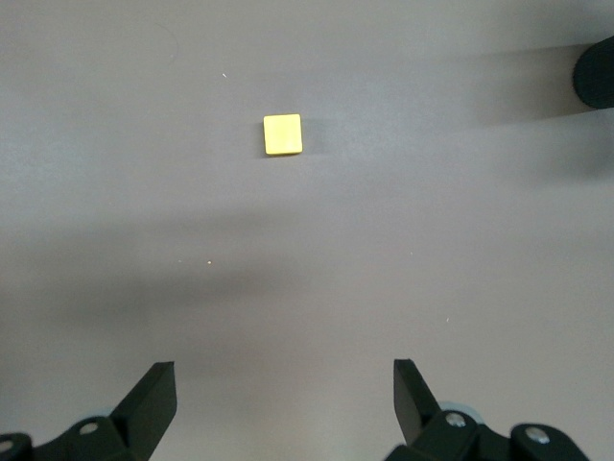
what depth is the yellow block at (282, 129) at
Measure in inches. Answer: Maybe 19.9 in.
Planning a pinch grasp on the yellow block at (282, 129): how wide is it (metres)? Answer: Probably around 0.049 m.
